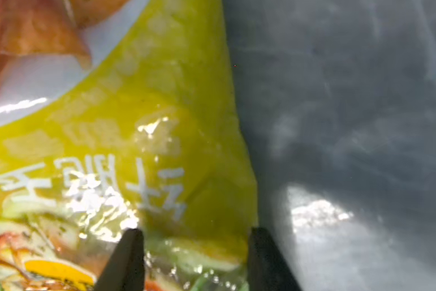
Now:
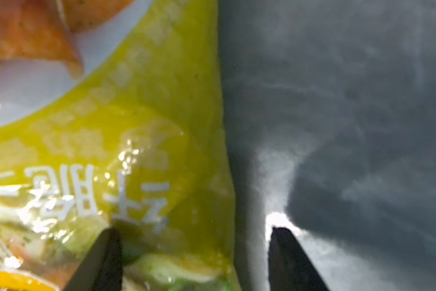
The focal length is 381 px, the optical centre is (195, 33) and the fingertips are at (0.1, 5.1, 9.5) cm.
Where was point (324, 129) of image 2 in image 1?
[295, 86]
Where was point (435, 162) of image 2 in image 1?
[394, 108]
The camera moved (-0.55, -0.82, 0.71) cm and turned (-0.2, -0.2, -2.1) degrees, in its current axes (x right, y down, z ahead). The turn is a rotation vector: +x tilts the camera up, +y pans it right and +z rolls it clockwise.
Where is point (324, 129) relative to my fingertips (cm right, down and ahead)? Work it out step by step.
In image 1: (295, 86)
Lens distortion: small
Without the rotation = (295, 86) rotated by (0.2, 0.2, 2.1) degrees = (294, 88)
Shift in y = 88 - 129 = -41 px
Pixels from centre = 88 - 33 = 55 px
Depth = (focal length * move down - pixels from centre * move ahead) / shift = (381 * (-0.82) - 55 * 0.71) / (-41) = (-312.42 - 39.05) / (-41) = -351.47 / (-41) = 8.6 cm
Right of the camera ~ 2.9 cm
Down from the camera ~ 2.0 cm
Offset = (right, down, depth) - fingertips = (2.9, 2.0, 8.6) - (0.1, 5.1, 9.5) = (2.8, -3.1, -0.9) cm
Would the fingertips close on that exact spot? no
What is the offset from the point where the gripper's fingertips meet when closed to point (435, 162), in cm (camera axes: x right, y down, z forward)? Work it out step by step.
In image 1: (394, 108)
Lens distortion: small
Without the rotation = (394, 108) rotated by (0.2, 0.2, 2.1) degrees = (393, 114)
Shift in y = 114 - 162 = -48 px
Pixels from centre = 114 - 33 = 81 px
Depth = (focal length * move down - pixels from centre * move ahead) / shift = (381 * (-0.82) - 81 * 0.71) / (-48) = (-312.42 - 57.51) / (-48) = -369.93 / (-48) = 7.7 cm
Right of the camera = (x - centre x) * depth / focal length = (435 - 195) * 7.7 / 381 = 4.9 cm
Down from the camera = (y - centre y) * depth / focal length = (162 - 33) * 7.7 / 381 = 2.6 cm
Offset = (right, down, depth) - fingertips = (4.9, 2.6, 7.7) - (0.1, 5.1, 9.5) = (4.8, -2.5, -1.8) cm
Would the fingertips close on that exact spot? no
